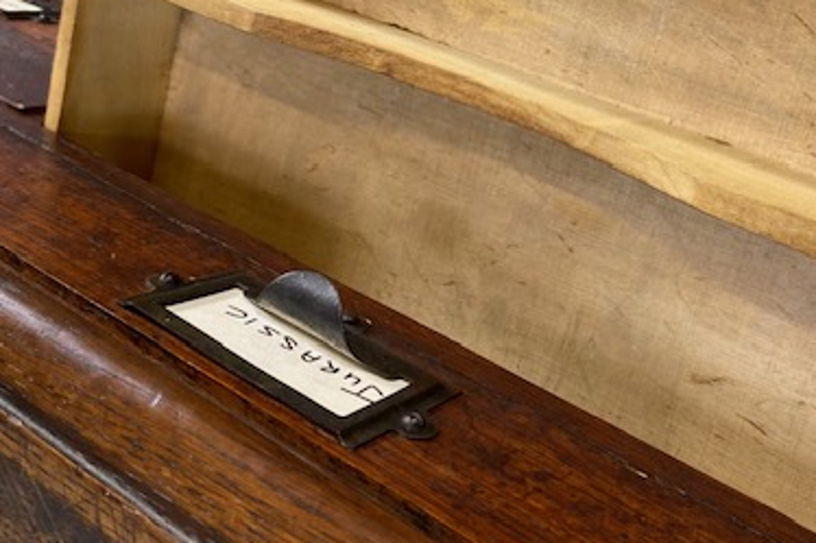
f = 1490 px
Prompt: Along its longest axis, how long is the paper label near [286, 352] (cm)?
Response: 5.8cm.

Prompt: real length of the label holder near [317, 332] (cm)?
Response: I make the label holder near [317, 332] about 7.9cm.

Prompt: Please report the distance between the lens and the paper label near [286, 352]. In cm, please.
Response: Estimated at 37.4cm.

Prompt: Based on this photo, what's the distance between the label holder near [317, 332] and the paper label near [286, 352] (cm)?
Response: Best guess: 1.0cm.

